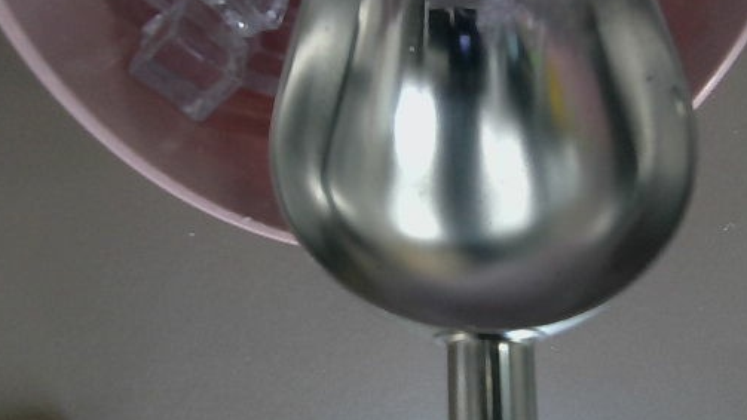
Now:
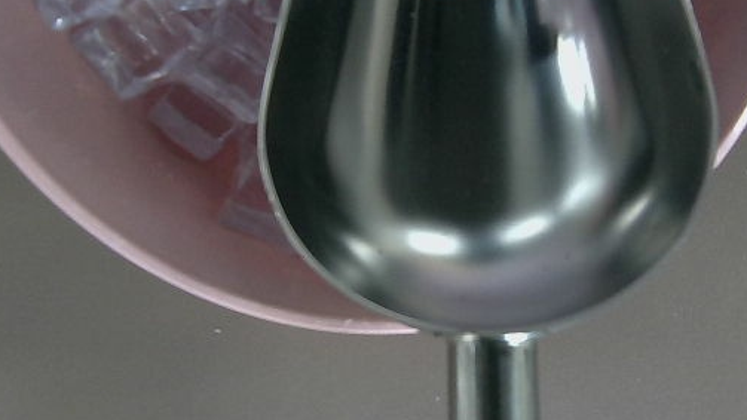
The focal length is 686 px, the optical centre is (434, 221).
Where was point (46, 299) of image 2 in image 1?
[42, 188]
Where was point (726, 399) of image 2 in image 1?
[629, 297]
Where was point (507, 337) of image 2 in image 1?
moved
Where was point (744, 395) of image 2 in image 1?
[644, 294]
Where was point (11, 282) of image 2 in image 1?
[7, 172]
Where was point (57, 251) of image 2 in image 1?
[50, 147]
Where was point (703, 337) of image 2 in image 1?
hidden
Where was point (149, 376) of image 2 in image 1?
[139, 258]
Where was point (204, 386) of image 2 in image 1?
[189, 269]
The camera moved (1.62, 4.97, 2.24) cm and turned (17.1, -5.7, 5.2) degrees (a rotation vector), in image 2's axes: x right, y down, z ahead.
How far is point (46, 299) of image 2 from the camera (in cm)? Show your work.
Match in image 1: (42, 188)
Lens distortion: small
Without the rotation = (42, 188) rotated by (-17.1, 5.7, -5.2) degrees = (123, 426)
Shift in y = 426 − 299 = 127 px
Pixels from centre = 426 − 221 = 205 px
Depth = (focal length × move down − pixels from centre × move ahead) ÷ shift = (686 × 4.97 − 205 × 2.24) ÷ 127 = (3409.42 − 459.2) ÷ 127 = 2950.22 ÷ 127 = 23.2 cm
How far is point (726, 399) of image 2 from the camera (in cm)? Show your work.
Match in image 1: (629, 297)
Lens distortion: small
Without the rotation = (629, 297) rotated by (-17.1, 5.7, -5.2) degrees = (742, 501)
Shift in y = 501 − 399 = 102 px
Pixels from centre = 501 − 221 = 280 px
Depth = (focal length × move down − pixels from centre × move ahead) ÷ shift = (686 × 4.97 − 280 × 2.24) ÷ 102 = (3409.42 − 627.2) ÷ 102 = 2782.22 ÷ 102 = 27.3 cm
